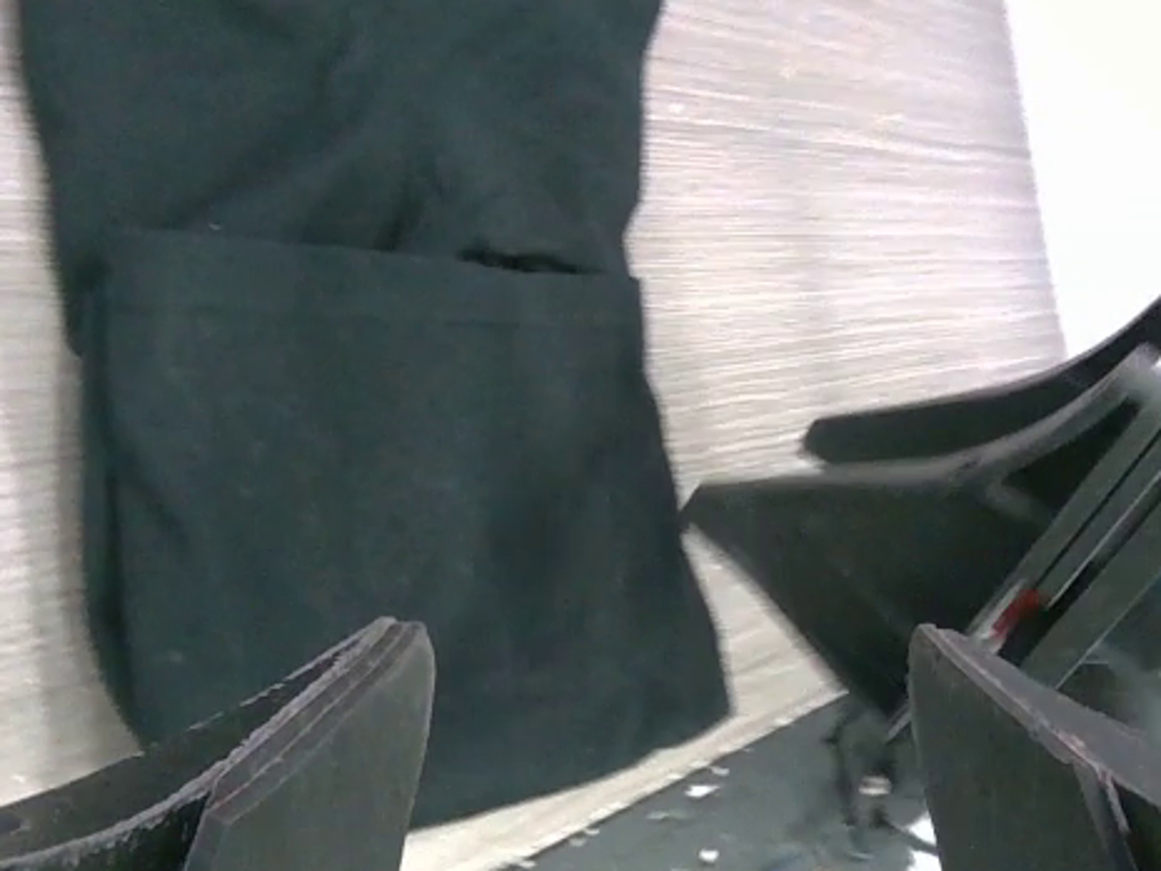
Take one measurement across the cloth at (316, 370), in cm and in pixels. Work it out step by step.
True size ≈ 19.3 cm
Endpoints: (82, 385), (643, 351)
Size in pixels = √((643 - 82)² + (385 - 351)²) = 562 px
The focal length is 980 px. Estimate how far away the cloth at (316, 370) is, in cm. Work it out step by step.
Distance from the camera = focal length · true size / size in pixels = 980 · 19.3 / 562 = 33.7 cm
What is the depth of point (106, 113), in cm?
27.4
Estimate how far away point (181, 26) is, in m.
0.291
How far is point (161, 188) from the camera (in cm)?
28.1
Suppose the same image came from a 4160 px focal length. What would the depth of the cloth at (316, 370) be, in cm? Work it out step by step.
Distance from the camera = focal length · true size / size in pixels = 4160 · 19.3 / 562 = 142.9 cm
